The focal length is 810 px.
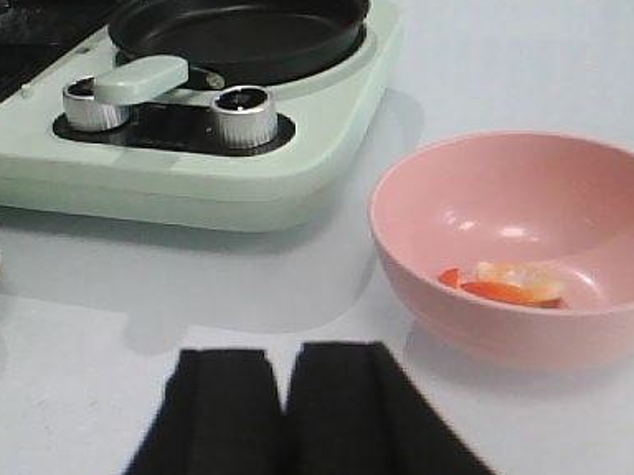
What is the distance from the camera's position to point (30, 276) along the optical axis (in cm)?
41.7

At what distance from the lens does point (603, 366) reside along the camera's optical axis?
348mm

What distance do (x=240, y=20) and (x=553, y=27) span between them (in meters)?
0.261

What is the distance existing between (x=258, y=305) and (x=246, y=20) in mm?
246

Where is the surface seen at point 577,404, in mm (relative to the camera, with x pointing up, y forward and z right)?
(-65, 332, 101)

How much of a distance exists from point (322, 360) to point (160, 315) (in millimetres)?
287

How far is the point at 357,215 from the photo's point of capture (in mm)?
448

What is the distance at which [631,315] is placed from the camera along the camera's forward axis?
28.8cm

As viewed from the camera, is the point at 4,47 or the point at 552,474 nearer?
the point at 552,474

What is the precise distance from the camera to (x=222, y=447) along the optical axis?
0.089m

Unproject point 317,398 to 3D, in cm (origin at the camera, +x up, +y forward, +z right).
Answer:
(-2.0, 10.3, 0.0)

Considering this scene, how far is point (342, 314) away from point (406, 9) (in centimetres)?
40.7

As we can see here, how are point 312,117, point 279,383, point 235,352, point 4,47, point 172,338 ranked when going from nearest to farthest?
point 235,352, point 279,383, point 172,338, point 312,117, point 4,47

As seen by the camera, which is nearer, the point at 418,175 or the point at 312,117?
the point at 418,175

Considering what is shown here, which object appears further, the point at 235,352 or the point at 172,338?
the point at 172,338

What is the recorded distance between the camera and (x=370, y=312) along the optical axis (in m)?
0.383

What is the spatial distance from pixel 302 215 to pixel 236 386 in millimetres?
300

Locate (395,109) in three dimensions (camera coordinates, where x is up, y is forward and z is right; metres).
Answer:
(0.087, 0.552, 0.053)

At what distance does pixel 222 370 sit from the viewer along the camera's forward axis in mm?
105

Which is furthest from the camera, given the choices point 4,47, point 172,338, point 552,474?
point 4,47

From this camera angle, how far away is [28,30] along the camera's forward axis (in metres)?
0.570

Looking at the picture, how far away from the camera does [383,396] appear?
0.332 feet

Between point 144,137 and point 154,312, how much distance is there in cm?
8.9
